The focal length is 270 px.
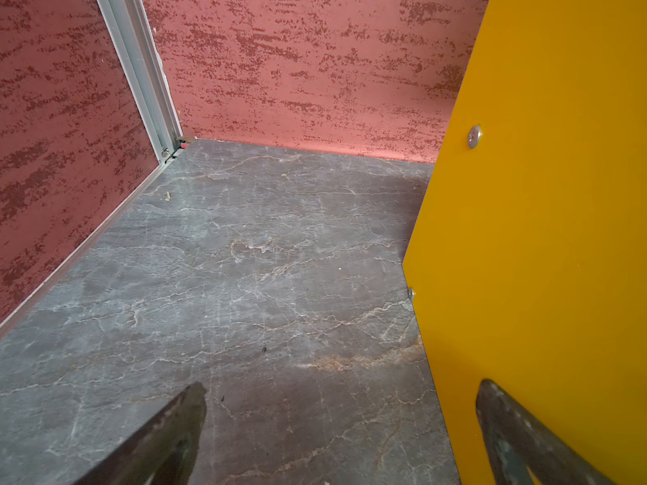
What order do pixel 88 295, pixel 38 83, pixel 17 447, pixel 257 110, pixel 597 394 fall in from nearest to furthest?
pixel 597 394, pixel 17 447, pixel 88 295, pixel 38 83, pixel 257 110

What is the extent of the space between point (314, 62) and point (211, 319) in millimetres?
328

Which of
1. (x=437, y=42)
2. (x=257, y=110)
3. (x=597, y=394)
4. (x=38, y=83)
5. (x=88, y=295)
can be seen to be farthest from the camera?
(x=257, y=110)

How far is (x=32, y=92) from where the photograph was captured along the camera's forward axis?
0.897 ft

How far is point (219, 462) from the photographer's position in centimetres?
16.0

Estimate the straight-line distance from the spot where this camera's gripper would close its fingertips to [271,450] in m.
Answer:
0.101

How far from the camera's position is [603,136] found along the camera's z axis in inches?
3.13

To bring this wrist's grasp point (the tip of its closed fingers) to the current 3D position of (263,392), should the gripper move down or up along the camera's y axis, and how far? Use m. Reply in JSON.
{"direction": "down", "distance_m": 0.043}

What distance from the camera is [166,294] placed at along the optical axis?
9.28 inches

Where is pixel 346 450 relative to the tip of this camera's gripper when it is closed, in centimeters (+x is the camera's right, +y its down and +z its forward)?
(0.9, 6.6, 6.9)

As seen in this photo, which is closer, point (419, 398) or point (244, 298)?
point (419, 398)

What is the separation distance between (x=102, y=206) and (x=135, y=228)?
0.120 metres

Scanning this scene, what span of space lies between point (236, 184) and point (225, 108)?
14.9 cm

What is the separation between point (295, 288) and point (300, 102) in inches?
11.08

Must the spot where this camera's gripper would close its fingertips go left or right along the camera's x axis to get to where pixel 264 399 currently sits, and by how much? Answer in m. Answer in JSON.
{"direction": "left", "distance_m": 0.043}

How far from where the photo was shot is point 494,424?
3.19 inches

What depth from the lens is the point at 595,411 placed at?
80 mm

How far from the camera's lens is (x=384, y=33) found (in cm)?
33.7

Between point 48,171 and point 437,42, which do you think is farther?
point 437,42

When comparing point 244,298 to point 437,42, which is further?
point 437,42

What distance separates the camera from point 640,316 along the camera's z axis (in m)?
0.069

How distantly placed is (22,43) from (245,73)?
212mm

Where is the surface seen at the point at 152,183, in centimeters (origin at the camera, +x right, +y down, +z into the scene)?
(-20.4, -6.6, 34.1)

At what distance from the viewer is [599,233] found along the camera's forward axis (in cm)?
8.1

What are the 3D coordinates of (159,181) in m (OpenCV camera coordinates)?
(-0.198, -0.069, 0.345)

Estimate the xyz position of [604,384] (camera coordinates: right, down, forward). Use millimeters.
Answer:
(86, 41, 78)

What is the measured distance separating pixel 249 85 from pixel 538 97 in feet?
1.259
